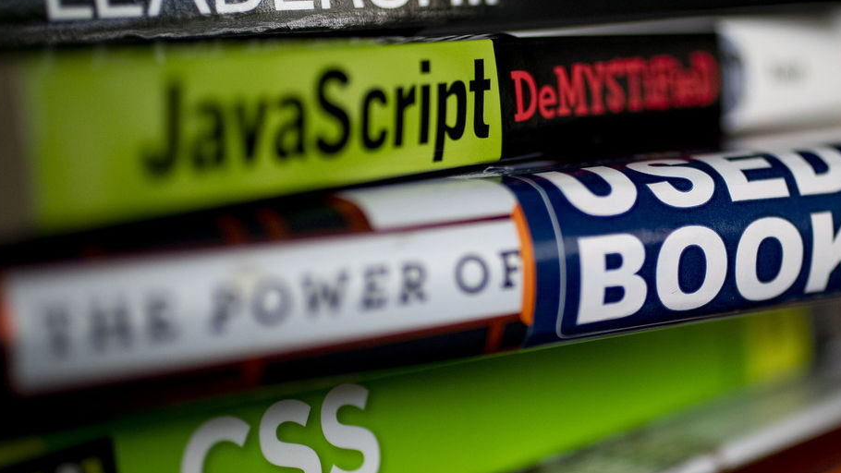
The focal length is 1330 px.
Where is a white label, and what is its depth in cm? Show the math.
Location: (256, 302)
Opposite edges: (16, 331), (524, 270)
Size in pixels = √((524 − 16)² + (331 − 270)²) = 512 px
True size ≈ 7.7 cm
Depth = focal length × true size ÷ size in pixels = 1330 × 7.7 ÷ 512 = 20.0 cm
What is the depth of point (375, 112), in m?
0.227
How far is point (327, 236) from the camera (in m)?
0.207
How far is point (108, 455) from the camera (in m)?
0.219
